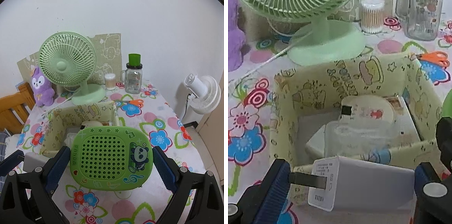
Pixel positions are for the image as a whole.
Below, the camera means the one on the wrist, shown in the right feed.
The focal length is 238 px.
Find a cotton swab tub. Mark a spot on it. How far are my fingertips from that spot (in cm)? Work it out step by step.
Where the fingertips would meet: at (350, 163), depth ≈ 13.1 cm
Cotton swab tub: at (371, 15), depth ≈ 52.1 cm
Ahead = object depth − fingertip depth = 52.1 − 13.1 = 39.0 cm
Right of the fingertips ≈ 4.8 cm
Down from the fingertips ≈ -23.4 cm
Straight-line distance = √(ahead² + right² + down²) = √(39.0² + 4.8² + (-23.4)²) = 45.7 cm
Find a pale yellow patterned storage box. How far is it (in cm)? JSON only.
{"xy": [286, 126], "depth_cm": 28.4}
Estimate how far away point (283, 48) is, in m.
0.532
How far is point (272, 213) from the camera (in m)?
0.083
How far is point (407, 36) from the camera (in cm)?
53.8
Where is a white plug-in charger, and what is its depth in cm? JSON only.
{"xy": [367, 188], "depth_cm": 10.2}
